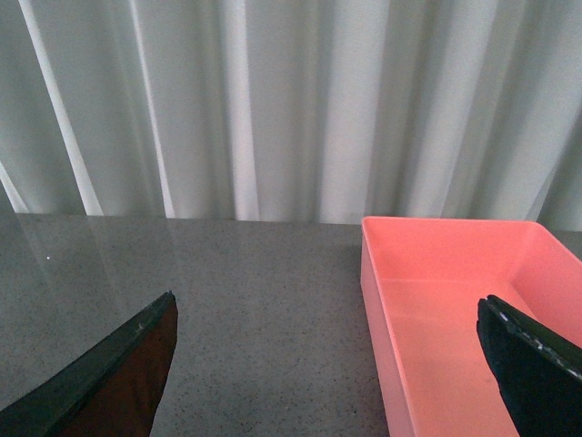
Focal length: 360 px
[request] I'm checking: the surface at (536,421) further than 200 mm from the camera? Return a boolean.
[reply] False
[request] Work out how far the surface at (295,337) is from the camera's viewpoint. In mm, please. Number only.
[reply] 448
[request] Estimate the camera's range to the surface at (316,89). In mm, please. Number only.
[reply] 596
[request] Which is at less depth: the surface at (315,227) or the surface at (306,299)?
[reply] surface at (306,299)
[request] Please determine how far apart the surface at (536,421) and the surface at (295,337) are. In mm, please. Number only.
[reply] 384
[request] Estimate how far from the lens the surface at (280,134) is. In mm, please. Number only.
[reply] 618
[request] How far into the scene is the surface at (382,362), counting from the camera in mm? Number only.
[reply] 363
